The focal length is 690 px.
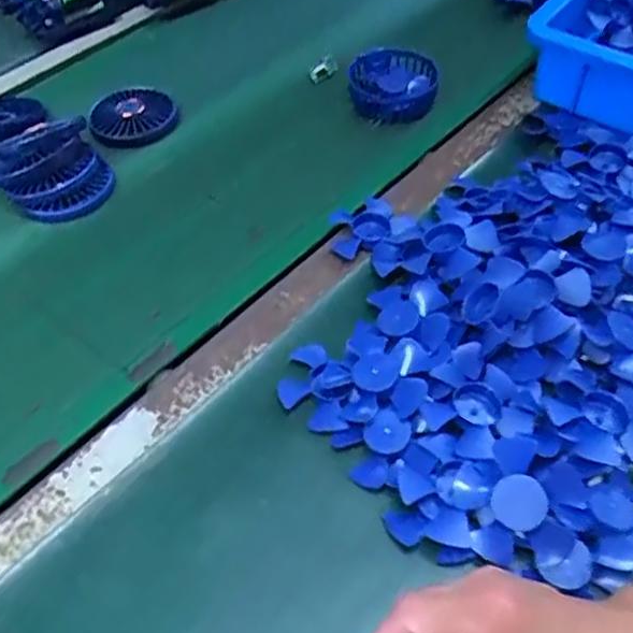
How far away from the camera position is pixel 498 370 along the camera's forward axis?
1.538ft

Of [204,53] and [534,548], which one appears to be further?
[204,53]

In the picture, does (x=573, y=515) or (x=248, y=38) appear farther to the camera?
(x=248, y=38)

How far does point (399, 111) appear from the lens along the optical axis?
0.673 metres

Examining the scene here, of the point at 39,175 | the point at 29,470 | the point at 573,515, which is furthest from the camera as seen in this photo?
the point at 39,175

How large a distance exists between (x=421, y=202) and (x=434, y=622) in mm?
366

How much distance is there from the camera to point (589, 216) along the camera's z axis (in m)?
0.530

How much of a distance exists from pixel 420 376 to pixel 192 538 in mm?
180

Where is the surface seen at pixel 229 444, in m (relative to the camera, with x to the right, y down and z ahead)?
(-0.056, 0.082, 0.440)

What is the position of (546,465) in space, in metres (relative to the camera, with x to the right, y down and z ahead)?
(0.137, 0.089, 0.408)

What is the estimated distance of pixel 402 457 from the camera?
1.417 ft

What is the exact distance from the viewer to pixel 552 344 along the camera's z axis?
0.461 metres

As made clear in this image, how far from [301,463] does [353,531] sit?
0.177 feet

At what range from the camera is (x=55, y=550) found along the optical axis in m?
0.403

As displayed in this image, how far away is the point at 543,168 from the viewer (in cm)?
59.5

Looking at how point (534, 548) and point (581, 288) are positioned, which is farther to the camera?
point (581, 288)

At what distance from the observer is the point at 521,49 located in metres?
0.810

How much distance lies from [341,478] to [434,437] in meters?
0.065

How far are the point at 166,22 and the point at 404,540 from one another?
665 mm

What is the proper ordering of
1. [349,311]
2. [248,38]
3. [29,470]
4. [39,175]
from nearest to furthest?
[29,470], [349,311], [39,175], [248,38]

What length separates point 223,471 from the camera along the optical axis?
431 millimetres

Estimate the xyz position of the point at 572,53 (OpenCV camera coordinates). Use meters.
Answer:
(0.224, -0.231, 0.600)

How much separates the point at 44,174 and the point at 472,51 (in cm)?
58.7
